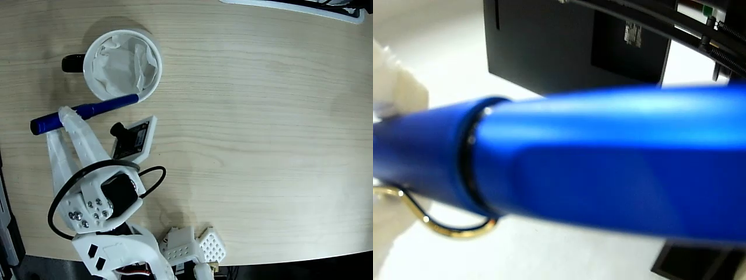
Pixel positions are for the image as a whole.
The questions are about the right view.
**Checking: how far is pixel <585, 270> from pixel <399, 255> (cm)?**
20.1 cm

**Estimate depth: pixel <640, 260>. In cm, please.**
34.4 cm

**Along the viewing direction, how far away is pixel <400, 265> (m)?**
0.301 m

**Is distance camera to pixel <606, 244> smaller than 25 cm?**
No

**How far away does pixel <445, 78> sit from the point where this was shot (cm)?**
54.7 cm

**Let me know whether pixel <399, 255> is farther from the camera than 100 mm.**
Yes

